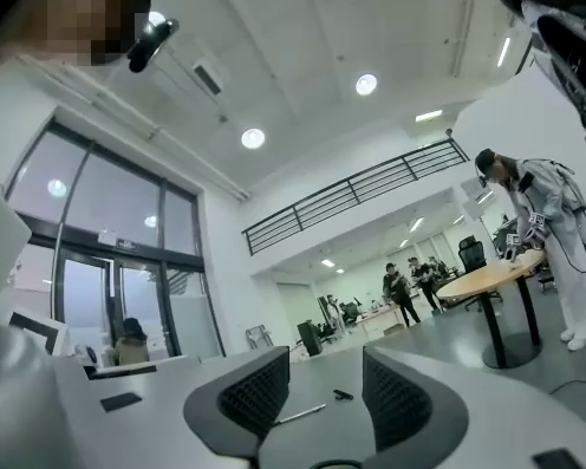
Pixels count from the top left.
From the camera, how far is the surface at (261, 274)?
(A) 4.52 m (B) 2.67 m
(A)
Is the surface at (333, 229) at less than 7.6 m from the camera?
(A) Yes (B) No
(A)
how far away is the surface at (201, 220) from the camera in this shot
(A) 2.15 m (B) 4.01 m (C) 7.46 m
(B)
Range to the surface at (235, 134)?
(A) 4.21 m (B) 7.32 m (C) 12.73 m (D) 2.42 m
(A)
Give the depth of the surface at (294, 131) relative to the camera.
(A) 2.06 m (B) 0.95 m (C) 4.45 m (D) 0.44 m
(C)
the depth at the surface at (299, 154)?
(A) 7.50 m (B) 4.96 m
(B)
